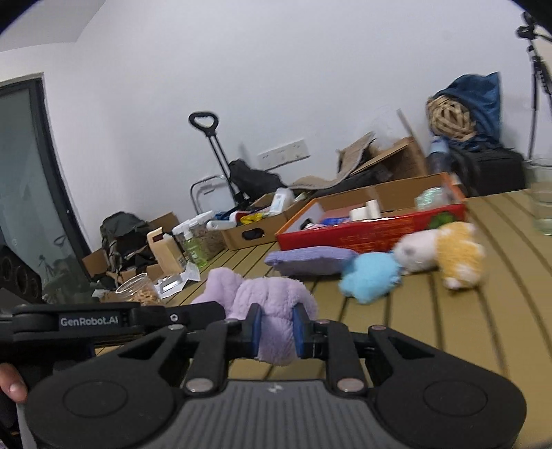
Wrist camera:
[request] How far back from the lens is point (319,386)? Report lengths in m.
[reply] Looks like 0.058 metres.
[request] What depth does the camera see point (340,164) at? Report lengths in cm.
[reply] Its depth is about 88.0 centimetres.
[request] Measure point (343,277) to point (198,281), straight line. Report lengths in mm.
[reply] Just about 384 millimetres.
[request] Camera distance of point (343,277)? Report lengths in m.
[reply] It's about 0.349 metres away.
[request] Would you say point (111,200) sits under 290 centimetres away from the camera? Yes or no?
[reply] yes
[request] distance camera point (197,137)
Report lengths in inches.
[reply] Approximately 51.1 inches.
